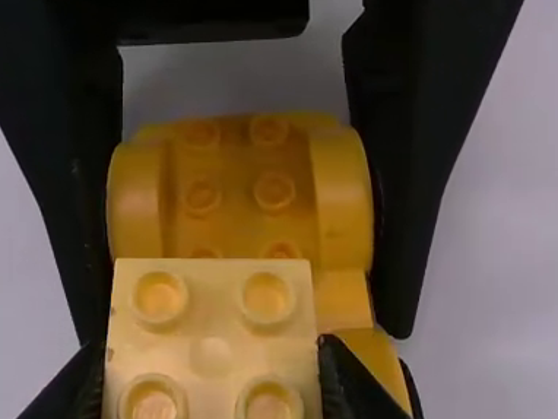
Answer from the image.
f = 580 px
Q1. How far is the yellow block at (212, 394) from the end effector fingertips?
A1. 1.3 centimetres.

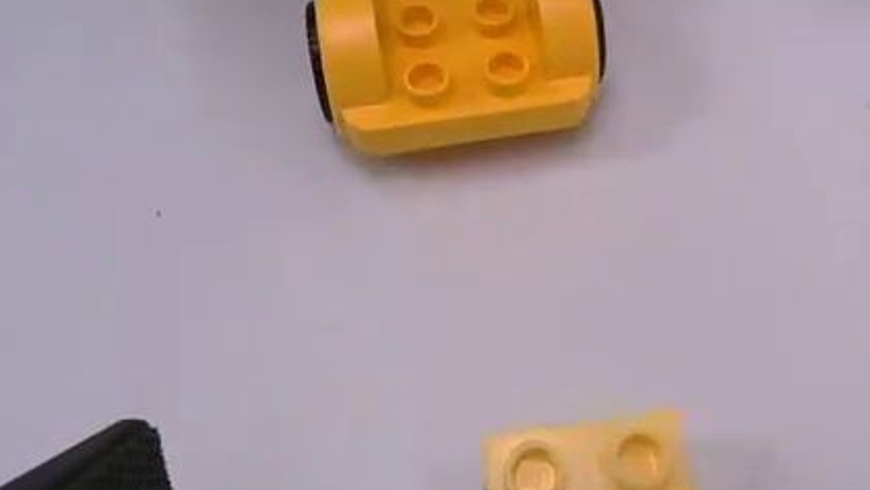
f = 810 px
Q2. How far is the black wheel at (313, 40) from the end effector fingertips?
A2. 10.4 centimetres.

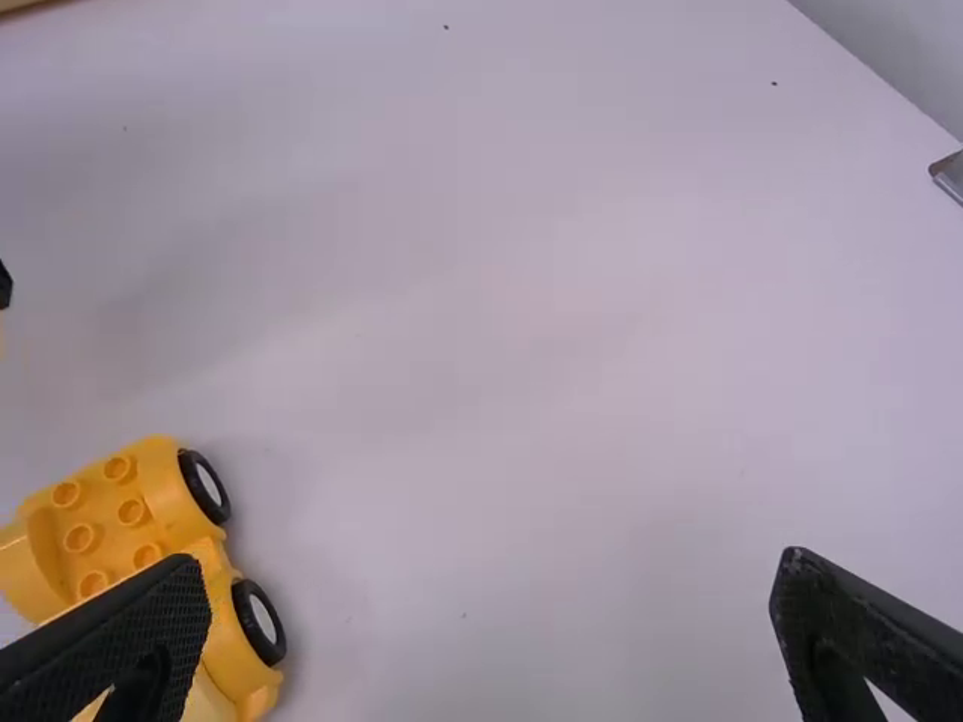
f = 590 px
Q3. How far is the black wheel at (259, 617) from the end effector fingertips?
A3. 11.4 centimetres.

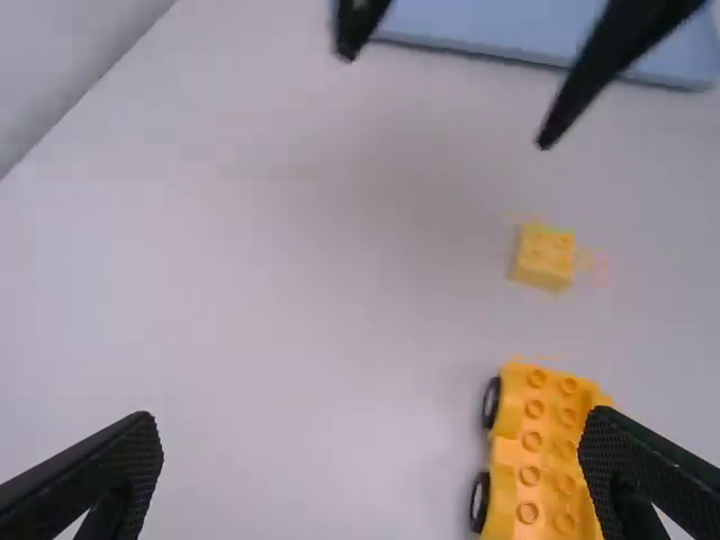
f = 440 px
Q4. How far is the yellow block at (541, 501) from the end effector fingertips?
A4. 14.6 centimetres.

